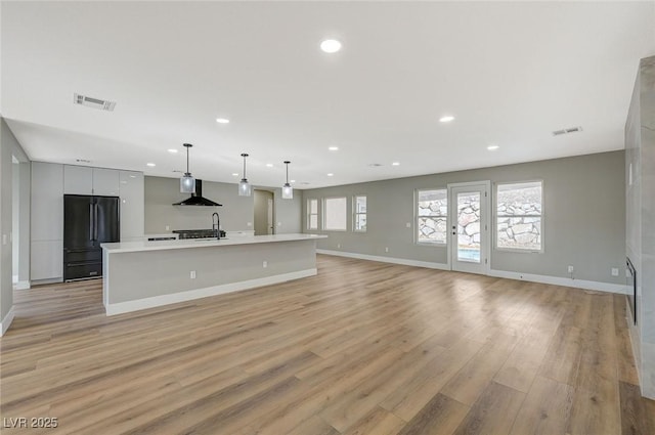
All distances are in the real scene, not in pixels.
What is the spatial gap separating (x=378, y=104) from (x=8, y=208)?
4.75 m

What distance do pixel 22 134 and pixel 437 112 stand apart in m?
5.50

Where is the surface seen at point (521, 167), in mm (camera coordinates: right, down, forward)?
(4117, -1065, 5938)

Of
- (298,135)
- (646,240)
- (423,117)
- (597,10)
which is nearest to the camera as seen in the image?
(597,10)

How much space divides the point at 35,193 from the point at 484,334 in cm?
812

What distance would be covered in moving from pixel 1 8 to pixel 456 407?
3.71 metres

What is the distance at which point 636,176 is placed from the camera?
96.8 inches

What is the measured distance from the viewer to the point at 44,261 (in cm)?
561

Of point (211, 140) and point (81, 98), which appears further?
point (211, 140)

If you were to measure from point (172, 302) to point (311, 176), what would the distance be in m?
4.74

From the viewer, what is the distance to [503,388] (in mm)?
2180

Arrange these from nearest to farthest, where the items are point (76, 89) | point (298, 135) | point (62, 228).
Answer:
point (76, 89) < point (298, 135) < point (62, 228)

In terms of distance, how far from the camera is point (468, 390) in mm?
2148

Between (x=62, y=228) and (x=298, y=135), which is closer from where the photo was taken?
(x=298, y=135)

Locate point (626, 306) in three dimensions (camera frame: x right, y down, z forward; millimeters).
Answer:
(4187, 1245, 3912)

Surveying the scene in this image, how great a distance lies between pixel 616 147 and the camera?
4.74 metres

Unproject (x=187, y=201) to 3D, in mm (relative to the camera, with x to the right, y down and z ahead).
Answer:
(-3206, -376, 6418)

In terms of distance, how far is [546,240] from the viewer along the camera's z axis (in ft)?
18.5

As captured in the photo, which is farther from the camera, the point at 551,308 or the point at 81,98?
the point at 551,308

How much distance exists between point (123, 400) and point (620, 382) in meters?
3.87

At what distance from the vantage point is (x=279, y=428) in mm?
1755

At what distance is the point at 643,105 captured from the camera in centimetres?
217

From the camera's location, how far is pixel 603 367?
2486mm
